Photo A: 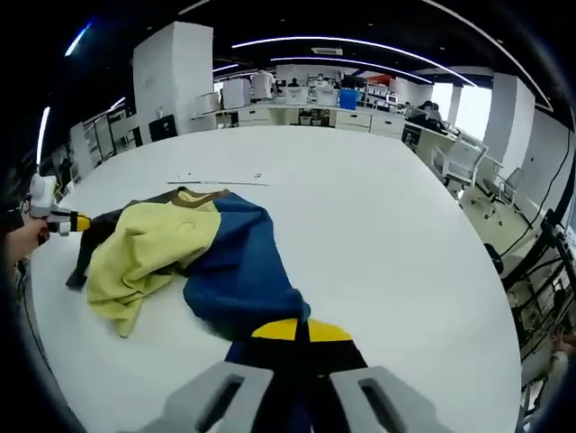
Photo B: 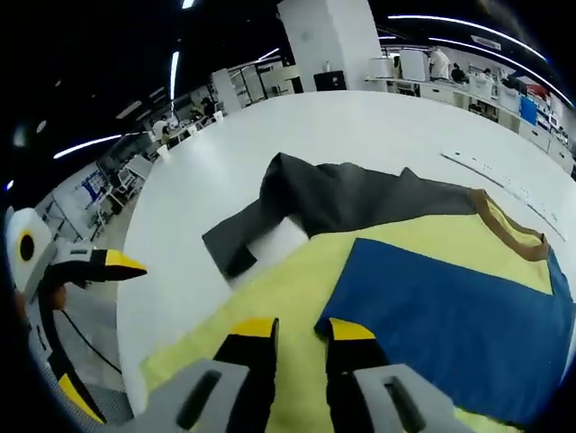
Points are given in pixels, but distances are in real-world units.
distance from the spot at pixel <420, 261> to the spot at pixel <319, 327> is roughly 93 mm
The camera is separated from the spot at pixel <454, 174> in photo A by 1416 mm.
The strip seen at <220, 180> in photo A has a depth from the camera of 384 mm.
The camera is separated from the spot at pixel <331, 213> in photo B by 179 mm.
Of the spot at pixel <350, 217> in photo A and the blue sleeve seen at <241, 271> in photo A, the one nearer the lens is the blue sleeve seen at <241, 271> in photo A.
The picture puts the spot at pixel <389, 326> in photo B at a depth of 104 mm.
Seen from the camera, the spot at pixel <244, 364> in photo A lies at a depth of 62 mm.
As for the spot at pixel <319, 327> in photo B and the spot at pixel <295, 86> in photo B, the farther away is the spot at pixel <295, 86> in photo B.
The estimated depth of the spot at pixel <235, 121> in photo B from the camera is 851 mm.
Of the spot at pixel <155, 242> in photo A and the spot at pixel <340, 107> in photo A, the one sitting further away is the spot at pixel <340, 107> in photo A.
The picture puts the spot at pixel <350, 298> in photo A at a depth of 187 mm.
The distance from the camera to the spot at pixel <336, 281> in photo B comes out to 140 mm.
